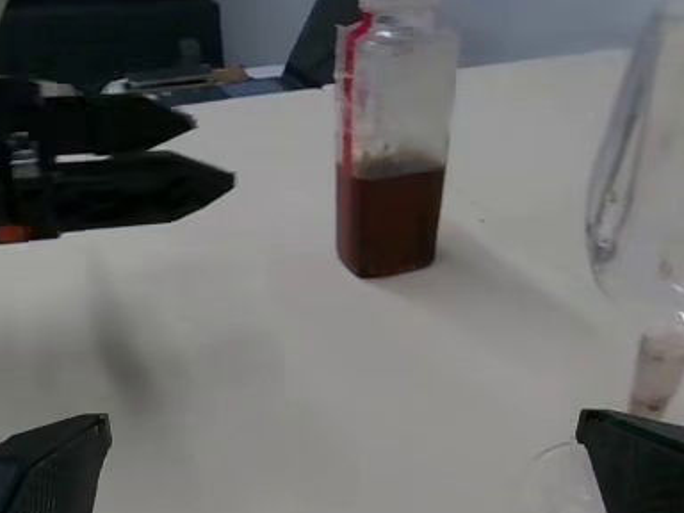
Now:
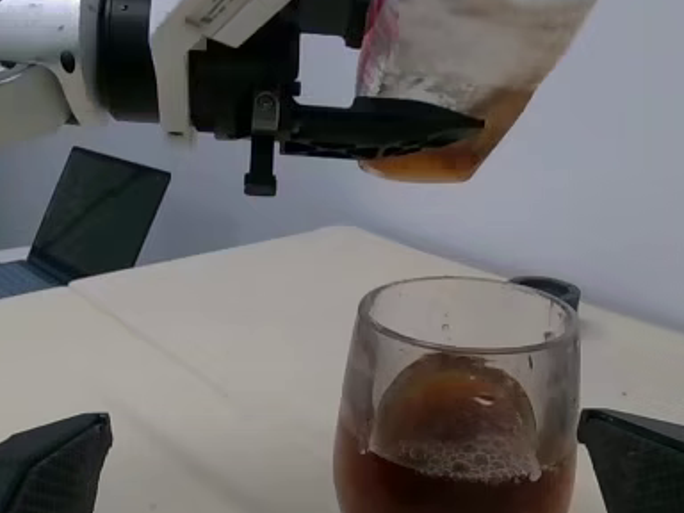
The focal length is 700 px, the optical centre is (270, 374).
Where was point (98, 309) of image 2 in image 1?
hidden
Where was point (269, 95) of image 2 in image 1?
moved
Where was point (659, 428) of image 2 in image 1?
on the gripper
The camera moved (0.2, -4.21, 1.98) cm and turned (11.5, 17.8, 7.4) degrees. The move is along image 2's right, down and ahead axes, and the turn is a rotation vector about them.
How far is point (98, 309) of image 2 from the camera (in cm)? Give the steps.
In image 1: hidden, so can't triangulate
Estimated depth ~ 61.8 cm
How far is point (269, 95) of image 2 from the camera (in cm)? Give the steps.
In image 1: it moved, so can't triangulate
Estimated depth ~ 23.3 cm
